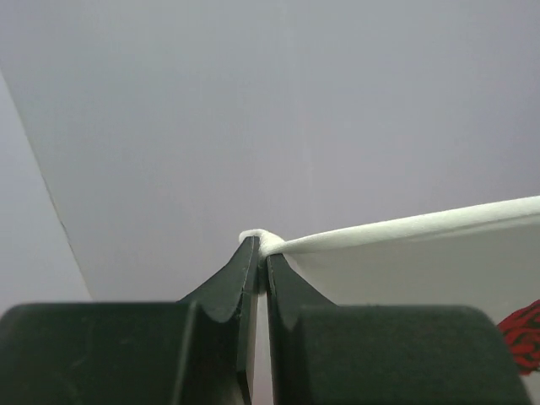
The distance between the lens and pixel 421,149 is 519 mm.
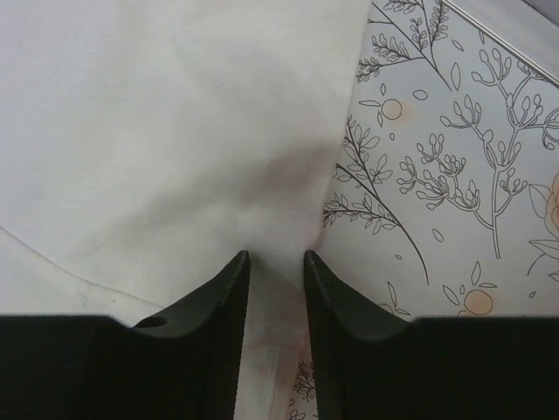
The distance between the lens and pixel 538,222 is 149 mm.
